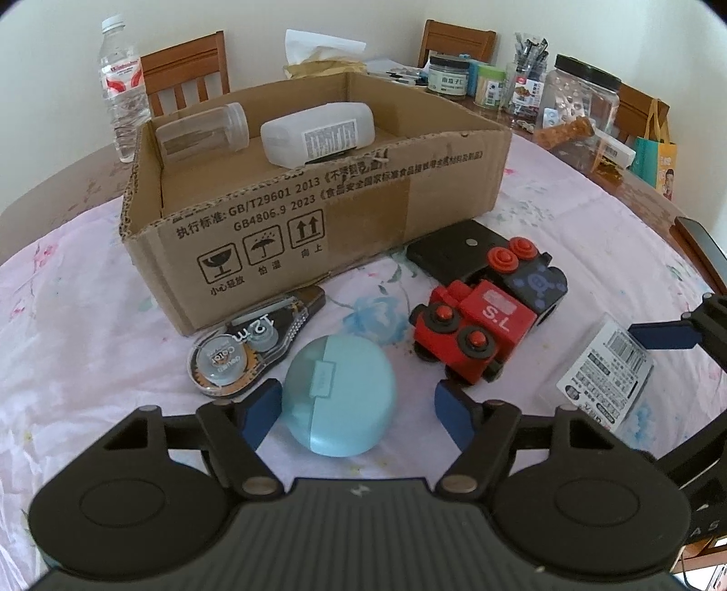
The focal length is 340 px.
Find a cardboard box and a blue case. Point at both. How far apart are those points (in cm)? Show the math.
Cardboard box: at (318, 218), depth ~ 17.2 cm
Blue case: at (339, 403), depth ~ 13.2 cm
Offset across the image ~ 8.5 cm
Depth offset = 17.2 - 13.2 = 4.0 cm
Total distance = sqrt(offset across the image**2 + depth offset**2) = sqrt(8.5**2 + 4.0**2) = 9.4 cm
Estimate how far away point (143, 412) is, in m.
0.081
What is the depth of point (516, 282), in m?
0.174
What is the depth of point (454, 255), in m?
0.211
